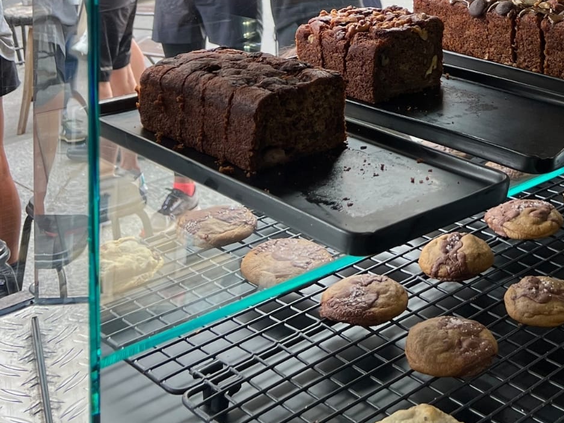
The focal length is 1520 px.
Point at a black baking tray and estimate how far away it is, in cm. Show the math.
Pixel: (338, 184)
Edge pixels: (100, 131), (499, 202)
Apparent size = sqrt((499 - 100)^2 + (202 - 131)^2) = 405 px
True size ≈ 33.6 cm
Distance = focal length * true size / apparent size = 1520 * 33.6 / 405 = 126.1 cm
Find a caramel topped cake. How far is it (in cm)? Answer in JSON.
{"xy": [543, 32], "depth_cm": 159.5}
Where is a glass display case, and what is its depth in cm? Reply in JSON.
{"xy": [396, 140], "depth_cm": 136.6}
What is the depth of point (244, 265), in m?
1.18
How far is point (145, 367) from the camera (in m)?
1.42
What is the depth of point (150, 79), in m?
1.32
